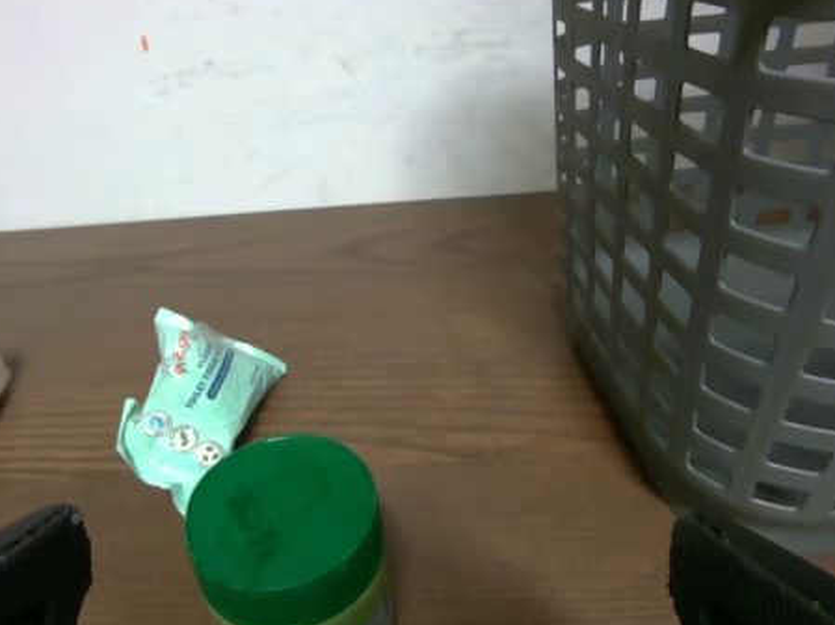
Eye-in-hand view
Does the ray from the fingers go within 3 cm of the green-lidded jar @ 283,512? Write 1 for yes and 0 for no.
0
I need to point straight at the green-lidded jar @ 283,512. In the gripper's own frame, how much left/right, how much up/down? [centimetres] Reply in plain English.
The gripper should go 3.0 cm to the left and 7.4 cm down.
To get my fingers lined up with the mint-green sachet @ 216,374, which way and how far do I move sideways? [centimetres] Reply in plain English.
8.9 cm to the left or so.
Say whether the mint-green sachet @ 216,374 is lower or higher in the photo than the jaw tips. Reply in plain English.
The mint-green sachet @ 216,374 is higher in the photo.
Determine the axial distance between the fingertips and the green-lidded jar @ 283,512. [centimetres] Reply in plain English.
8.5 cm from the fingertips.
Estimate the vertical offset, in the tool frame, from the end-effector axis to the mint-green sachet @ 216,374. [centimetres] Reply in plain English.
Shift 10.1 cm down.
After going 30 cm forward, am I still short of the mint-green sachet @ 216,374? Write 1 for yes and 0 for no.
0
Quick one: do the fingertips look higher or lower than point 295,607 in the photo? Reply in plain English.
In the photo, the fingertips appear higher than point 295,607.
